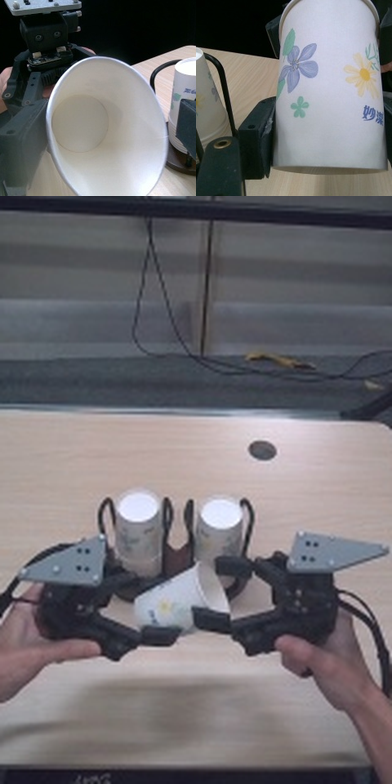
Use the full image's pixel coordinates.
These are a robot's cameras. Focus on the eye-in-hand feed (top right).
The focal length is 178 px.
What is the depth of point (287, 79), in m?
0.07
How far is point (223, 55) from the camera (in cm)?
50.7
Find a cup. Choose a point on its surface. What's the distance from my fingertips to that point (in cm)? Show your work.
Where the fingertips would meet: pixel (324, 109), depth ≈ 11.4 cm
Cup: pixel (328, 86), depth ≈ 6.6 cm
Ahead = object depth - fingertip depth = 6.6 - 11.4 = -4.8 cm
Right of the fingertips ≈ -0.2 cm
Down from the fingertips ≈ -1.2 cm
Straight-line distance = √(ahead² + right² + down²) = √((-4.8)² + (-0.2)² + (-1.2)²) = 5.0 cm
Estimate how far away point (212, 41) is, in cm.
111.7
